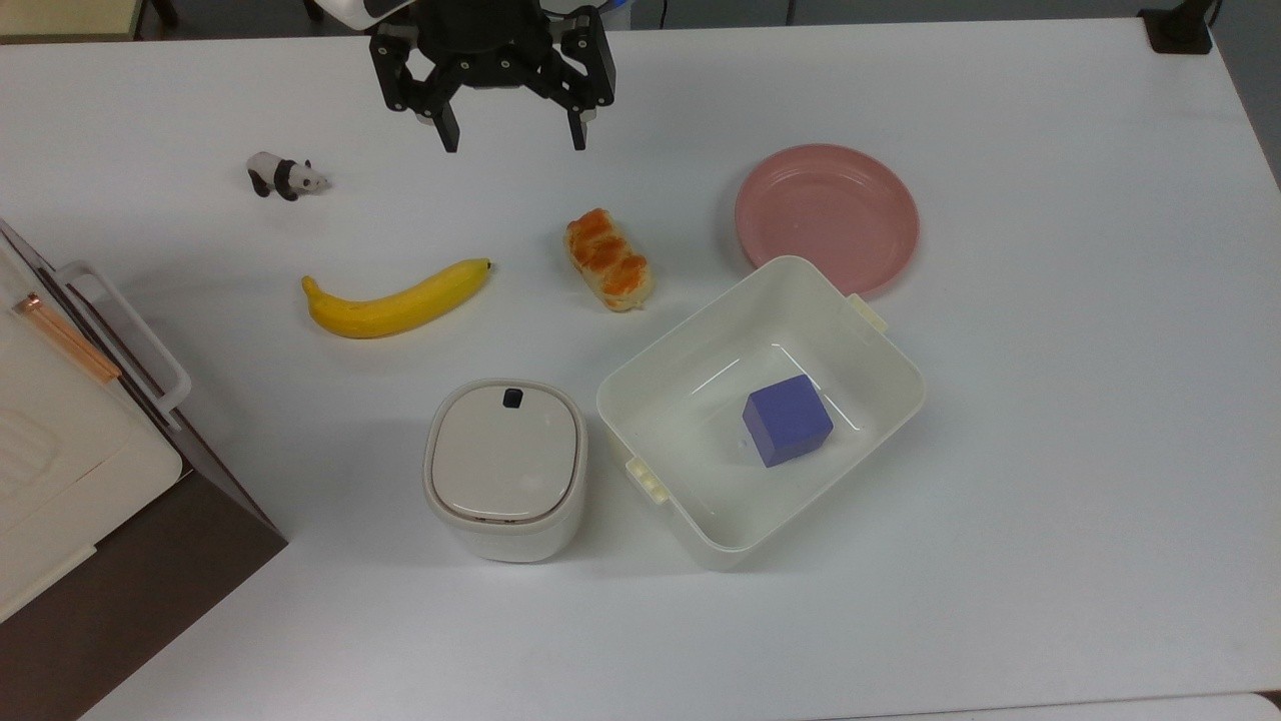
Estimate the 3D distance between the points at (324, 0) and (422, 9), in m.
0.07
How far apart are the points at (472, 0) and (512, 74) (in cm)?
7.3
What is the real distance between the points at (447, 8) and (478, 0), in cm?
1.8
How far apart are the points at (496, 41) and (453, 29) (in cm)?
2.5
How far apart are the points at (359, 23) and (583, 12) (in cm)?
15.1
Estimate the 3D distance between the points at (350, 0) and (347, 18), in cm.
0.9
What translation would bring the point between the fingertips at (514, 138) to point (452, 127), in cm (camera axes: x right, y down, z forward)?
-4.4, -0.7, -0.4
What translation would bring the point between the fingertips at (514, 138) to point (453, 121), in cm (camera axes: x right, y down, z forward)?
-4.3, -1.1, -0.4
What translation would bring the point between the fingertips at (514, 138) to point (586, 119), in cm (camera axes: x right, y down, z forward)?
5.3, -0.5, -3.1
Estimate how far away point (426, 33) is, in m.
0.52
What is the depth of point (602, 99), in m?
0.58
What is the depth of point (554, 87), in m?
0.57
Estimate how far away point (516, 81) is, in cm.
56.4
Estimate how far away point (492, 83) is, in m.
0.57
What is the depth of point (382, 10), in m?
0.45
